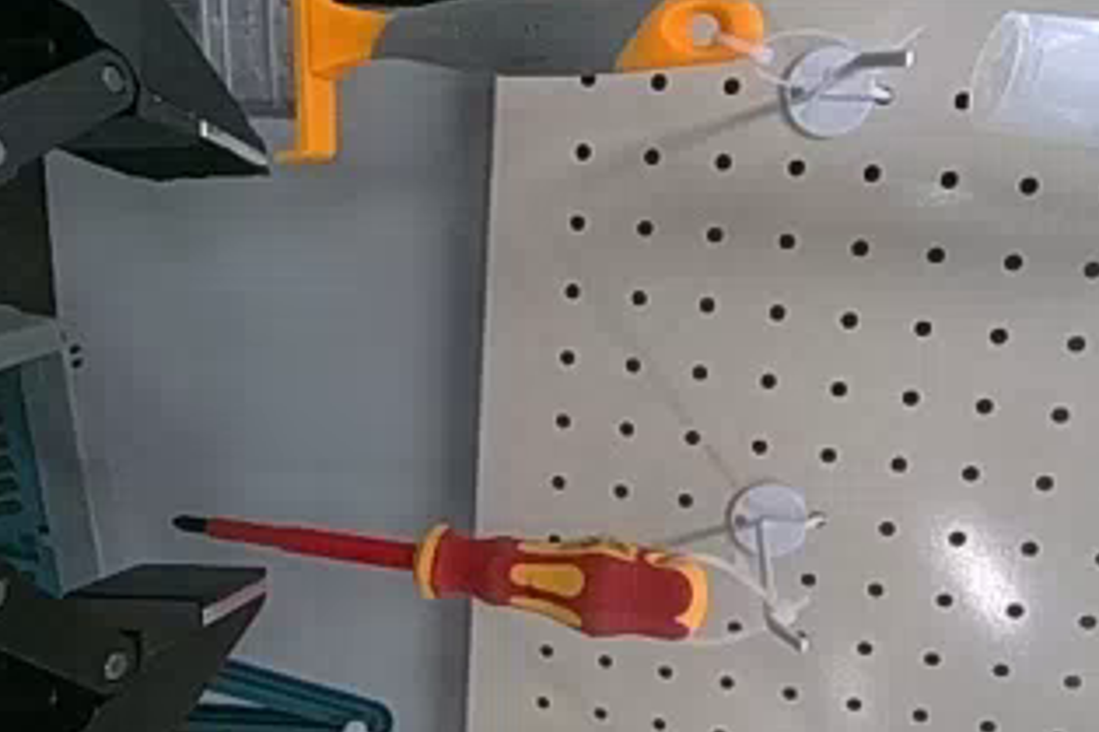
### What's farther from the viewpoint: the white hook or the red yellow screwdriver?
The white hook.

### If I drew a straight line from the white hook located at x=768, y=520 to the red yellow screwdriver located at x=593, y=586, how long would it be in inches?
4.4 inches.

